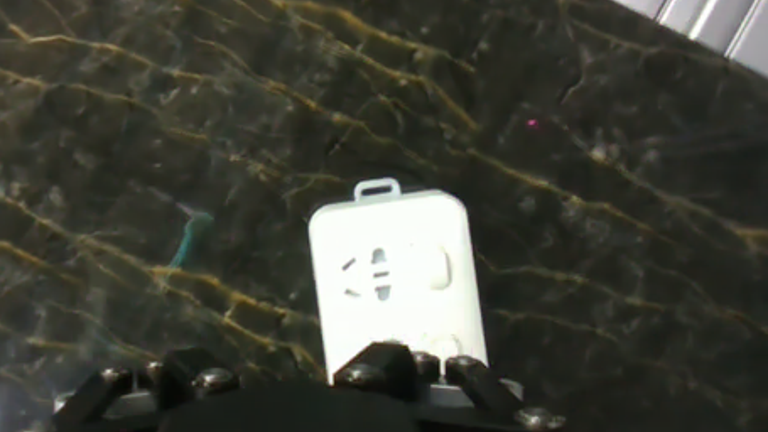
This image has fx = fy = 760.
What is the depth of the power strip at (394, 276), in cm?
34.9
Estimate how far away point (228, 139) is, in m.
0.377
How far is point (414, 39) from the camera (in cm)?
38.0
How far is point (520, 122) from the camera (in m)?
0.382
